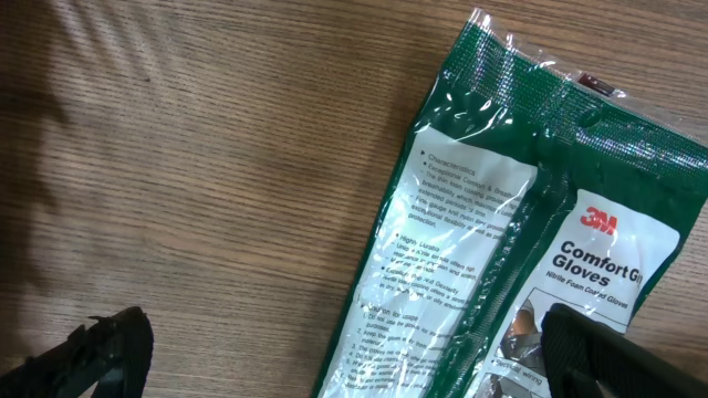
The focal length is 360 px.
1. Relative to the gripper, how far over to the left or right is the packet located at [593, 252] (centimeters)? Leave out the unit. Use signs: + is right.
+10.4
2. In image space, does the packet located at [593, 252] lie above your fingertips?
yes
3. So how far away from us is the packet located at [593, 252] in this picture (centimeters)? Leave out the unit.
15.4
